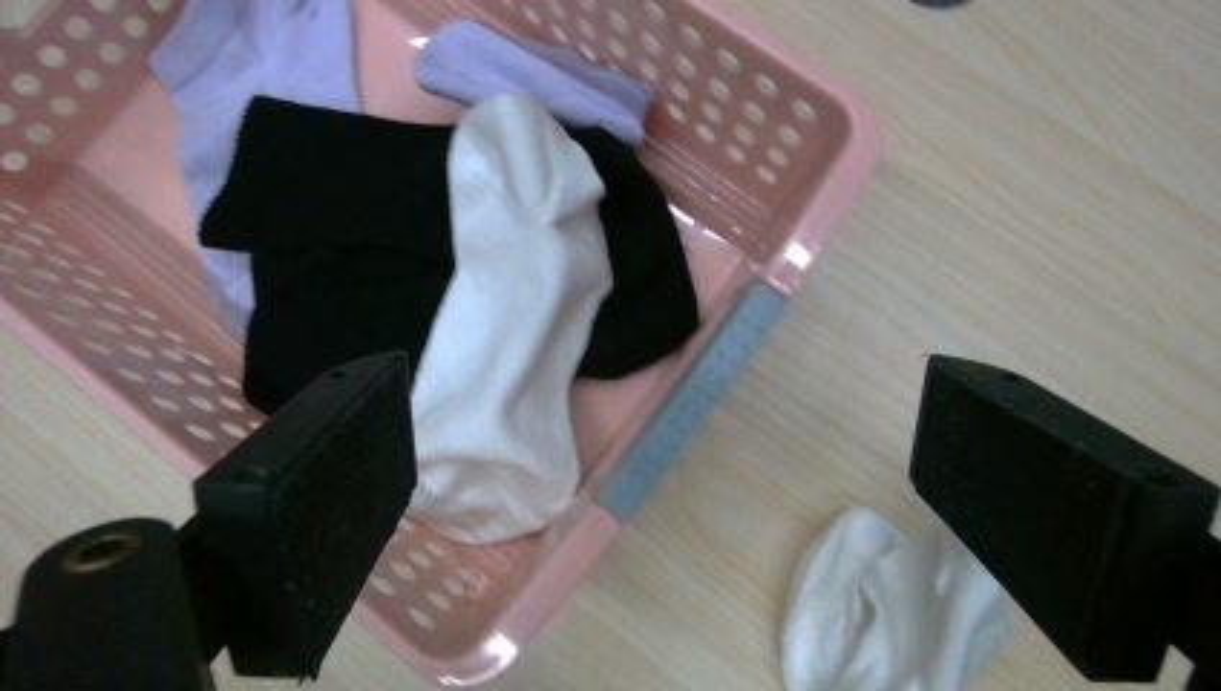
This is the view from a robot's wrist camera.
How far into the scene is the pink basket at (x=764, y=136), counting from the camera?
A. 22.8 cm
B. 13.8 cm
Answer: A.
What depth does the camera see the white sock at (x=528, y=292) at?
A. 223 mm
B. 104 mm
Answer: A.
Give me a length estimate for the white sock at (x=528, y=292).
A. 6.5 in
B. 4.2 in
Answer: A.
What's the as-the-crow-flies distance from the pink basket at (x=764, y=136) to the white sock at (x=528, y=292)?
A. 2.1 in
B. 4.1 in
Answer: B.
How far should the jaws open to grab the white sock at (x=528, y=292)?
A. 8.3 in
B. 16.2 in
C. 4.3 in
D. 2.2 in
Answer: D.
